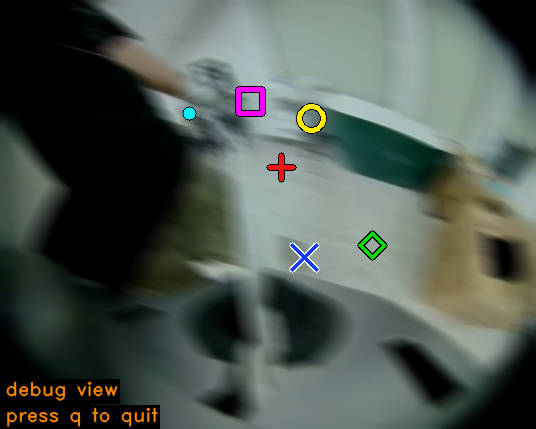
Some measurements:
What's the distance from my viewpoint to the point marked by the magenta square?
1.47 m
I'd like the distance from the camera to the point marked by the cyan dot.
0.22 m
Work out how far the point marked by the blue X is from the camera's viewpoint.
0.87 m
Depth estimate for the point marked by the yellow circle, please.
1.27 m
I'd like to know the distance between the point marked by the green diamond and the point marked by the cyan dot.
1.20 m
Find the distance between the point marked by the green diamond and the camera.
0.77 m
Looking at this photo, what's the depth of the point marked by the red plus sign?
1.52 m
